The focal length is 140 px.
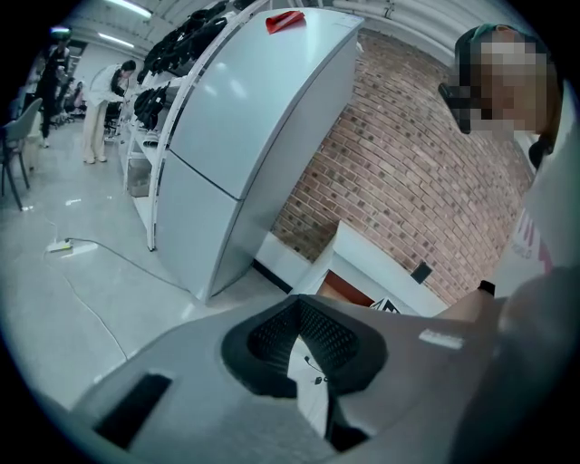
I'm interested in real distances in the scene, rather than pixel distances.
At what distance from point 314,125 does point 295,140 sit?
157 millimetres

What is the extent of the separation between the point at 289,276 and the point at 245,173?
3.006 ft

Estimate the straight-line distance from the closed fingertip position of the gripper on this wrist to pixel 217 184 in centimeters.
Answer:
44.8

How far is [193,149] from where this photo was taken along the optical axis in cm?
41.8

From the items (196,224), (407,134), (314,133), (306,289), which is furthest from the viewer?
(407,134)

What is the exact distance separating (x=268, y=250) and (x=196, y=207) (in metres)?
0.71

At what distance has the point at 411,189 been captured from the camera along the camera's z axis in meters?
0.71

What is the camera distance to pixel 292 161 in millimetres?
603

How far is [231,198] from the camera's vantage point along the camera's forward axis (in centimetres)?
41.2

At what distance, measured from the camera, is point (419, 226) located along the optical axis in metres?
0.74

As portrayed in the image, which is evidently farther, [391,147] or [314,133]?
[391,147]

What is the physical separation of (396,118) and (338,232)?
0.92 meters

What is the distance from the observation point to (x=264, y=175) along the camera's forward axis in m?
0.47

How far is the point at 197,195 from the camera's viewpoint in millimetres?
452

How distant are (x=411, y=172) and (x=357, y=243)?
654mm

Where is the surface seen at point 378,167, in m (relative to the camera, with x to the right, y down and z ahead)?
(0.547, -0.398, 0.761)

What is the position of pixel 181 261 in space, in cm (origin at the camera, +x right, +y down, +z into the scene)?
(-58.7, 17.3, 59.2)

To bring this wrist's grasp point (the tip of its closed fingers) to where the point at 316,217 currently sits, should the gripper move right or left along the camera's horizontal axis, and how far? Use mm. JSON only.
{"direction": "right", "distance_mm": 155}

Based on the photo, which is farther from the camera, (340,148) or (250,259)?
(250,259)

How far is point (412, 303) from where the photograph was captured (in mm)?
340

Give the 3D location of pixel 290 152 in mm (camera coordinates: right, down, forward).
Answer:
(-13, -317, 528)

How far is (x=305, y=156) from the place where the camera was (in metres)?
0.71

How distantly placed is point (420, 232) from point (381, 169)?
51.0 cm

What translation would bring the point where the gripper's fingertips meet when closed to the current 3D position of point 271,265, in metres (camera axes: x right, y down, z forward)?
(-0.195, 0.254, 1.012)

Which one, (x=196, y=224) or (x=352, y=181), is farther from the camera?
(x=352, y=181)

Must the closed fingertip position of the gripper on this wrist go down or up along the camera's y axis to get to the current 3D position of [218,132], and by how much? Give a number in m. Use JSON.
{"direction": "up", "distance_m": 0.378}

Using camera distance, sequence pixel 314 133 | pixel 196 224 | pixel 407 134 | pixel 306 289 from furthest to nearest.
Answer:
pixel 407 134 → pixel 314 133 → pixel 196 224 → pixel 306 289
